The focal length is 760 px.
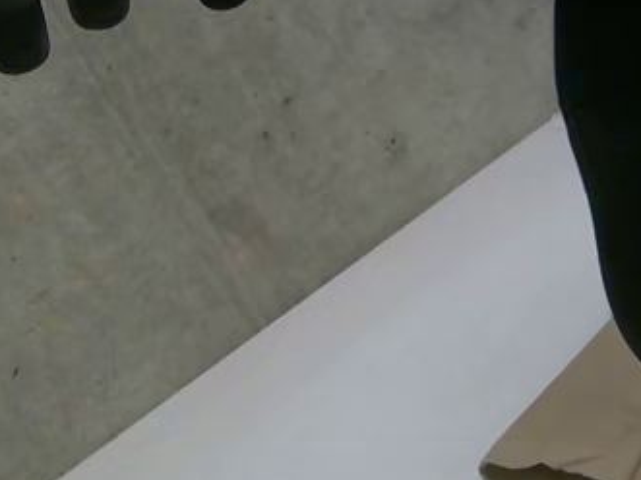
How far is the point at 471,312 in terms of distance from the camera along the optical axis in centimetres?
49.7

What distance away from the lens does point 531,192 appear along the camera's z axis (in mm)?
658

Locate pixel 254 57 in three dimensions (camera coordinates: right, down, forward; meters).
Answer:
(-0.063, -0.170, 0.718)

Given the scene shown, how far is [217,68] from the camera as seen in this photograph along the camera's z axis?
70.4 cm

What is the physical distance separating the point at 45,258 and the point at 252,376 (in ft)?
0.680

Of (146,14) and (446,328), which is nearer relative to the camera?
(446,328)

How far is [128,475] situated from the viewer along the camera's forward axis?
0.554 meters

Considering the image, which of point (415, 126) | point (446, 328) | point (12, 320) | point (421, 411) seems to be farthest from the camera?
point (415, 126)

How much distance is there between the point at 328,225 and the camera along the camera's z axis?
75.0 cm

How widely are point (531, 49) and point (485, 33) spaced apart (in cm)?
6.0

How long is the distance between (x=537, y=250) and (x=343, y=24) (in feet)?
1.099

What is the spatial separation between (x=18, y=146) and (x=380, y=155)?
34.6 centimetres

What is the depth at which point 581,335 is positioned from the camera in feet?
1.306

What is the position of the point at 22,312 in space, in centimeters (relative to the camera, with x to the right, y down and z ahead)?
(-25.6, 6.2, 62.8)

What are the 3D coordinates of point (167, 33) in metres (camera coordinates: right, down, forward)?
(-0.138, -0.184, 0.684)

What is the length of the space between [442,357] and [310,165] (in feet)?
1.071

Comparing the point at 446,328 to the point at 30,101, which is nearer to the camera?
the point at 446,328

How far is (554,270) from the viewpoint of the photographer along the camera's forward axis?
1.603 ft

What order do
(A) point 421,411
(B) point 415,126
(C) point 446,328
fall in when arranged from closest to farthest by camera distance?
(A) point 421,411
(C) point 446,328
(B) point 415,126

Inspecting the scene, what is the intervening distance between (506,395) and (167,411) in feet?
1.175

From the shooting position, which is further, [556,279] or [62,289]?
[62,289]

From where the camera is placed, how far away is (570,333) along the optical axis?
406 mm

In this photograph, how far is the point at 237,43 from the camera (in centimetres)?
71.1
